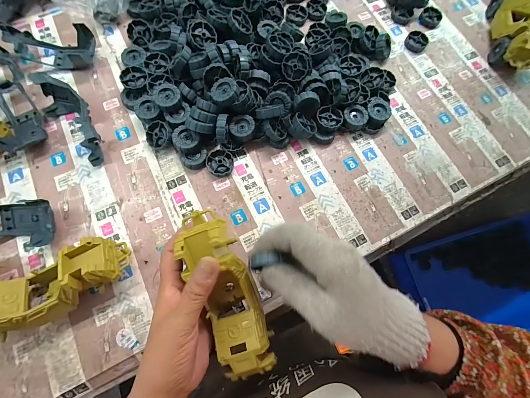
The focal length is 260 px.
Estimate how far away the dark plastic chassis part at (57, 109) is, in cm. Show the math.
Edges: (28, 76), (103, 156)
Physical span ≈ 15.3 cm
Span in pixels = √((103 − 28)² + (156 − 76)²) = 110 px
Depth = focal length × physical span / span in pixels = 260 × 15.3 / 110 = 36.2 cm
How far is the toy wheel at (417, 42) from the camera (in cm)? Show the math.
Edges: (421, 31), (409, 50)
Physical span ≈ 4.1 cm
Span in pixels = √((421 − 409)² + (50 − 31)²) = 22 px
Depth = focal length × physical span / span in pixels = 260 × 4.1 / 22 = 48.5 cm
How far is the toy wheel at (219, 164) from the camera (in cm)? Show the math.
Edges: (205, 162), (234, 162)
Physical span ≈ 4.2 cm
Span in pixels = 234 − 205 = 29 px
Depth = focal length × physical span / span in pixels = 260 × 4.2 / 29 = 37.7 cm
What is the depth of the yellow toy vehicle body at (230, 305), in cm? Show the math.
Edges: (193, 212), (258, 373)
Physical span ≈ 18.1 cm
Span in pixels = √((258 − 193)² + (373 − 212)²) = 174 px
Depth = focal length × physical span / span in pixels = 260 × 18.1 / 174 = 27.0 cm
